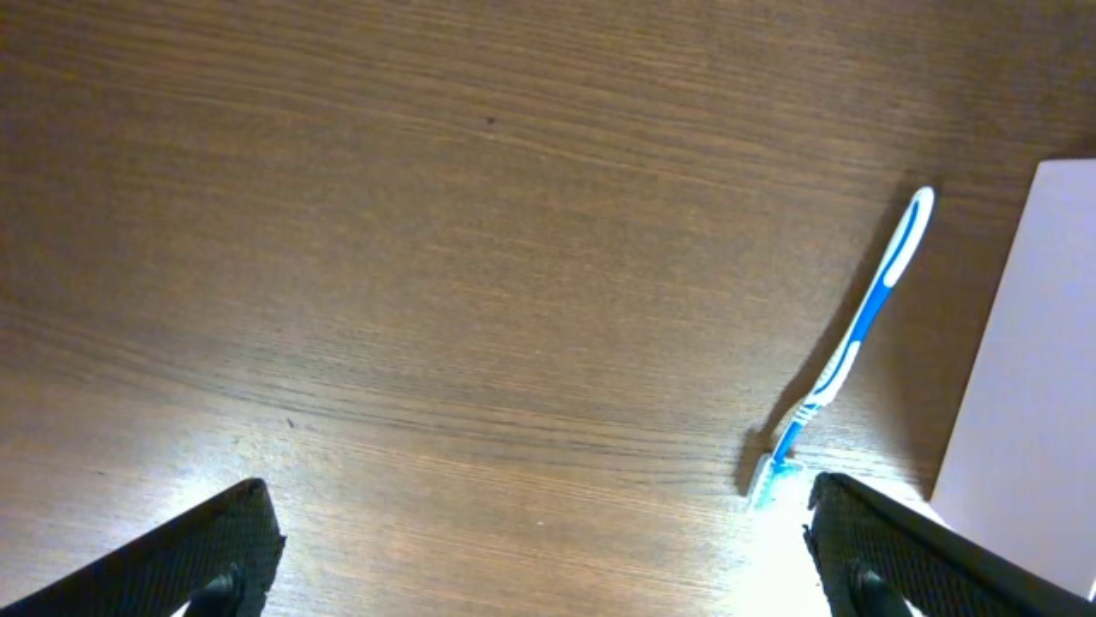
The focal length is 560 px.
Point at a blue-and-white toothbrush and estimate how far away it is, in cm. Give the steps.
Location: (778, 465)
Endpoints: (755, 508), (934, 199)
Apparent size = sqrt((934 - 755)^2 + (508 - 199)^2) = 357 px
True size ≈ 18.3 cm
Depth = focal length * true size / apparent size = 560 * 18.3 / 357 = 28.7 cm
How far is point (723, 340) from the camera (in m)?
0.29
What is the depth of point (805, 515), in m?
0.32
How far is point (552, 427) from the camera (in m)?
0.31
